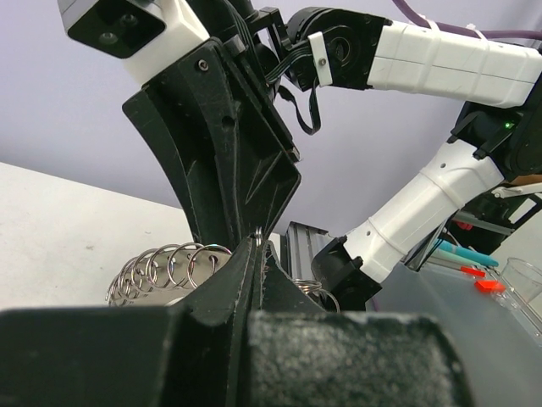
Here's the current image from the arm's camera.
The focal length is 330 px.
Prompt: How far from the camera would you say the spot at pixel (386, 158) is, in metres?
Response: About 0.689 metres

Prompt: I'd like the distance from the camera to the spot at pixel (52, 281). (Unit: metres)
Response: About 0.451 metres

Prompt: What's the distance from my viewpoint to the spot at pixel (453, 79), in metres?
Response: About 0.306 metres

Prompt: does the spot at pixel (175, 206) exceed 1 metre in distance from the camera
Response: No

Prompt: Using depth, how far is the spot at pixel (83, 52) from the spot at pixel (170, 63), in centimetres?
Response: About 54.8 centimetres

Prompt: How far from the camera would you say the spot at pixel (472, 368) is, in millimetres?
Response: About 544 millimetres

